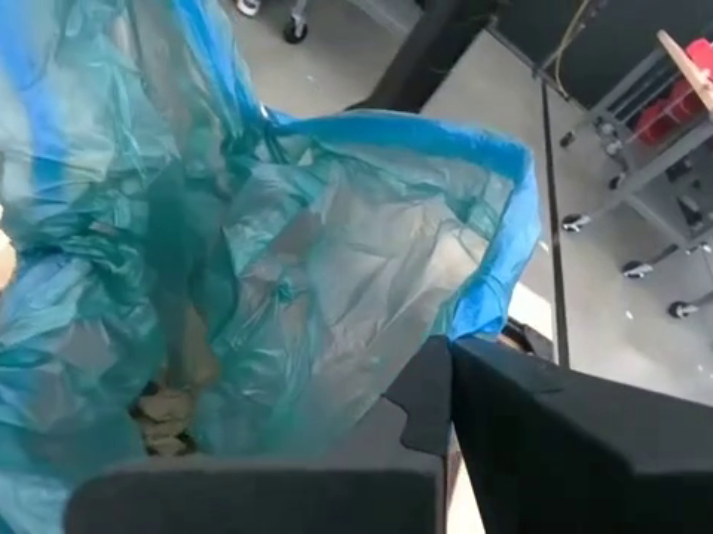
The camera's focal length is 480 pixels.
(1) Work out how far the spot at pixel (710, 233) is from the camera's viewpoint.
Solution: 2.74m
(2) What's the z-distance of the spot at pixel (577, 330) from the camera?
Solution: 2.32m
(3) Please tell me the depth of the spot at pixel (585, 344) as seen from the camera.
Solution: 2.28m
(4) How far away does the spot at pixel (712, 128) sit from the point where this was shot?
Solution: 2.33m
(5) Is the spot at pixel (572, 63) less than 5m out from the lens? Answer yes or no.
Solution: yes
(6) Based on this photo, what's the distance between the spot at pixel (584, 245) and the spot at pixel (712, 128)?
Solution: 0.91m
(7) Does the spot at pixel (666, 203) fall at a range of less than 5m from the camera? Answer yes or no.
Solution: yes
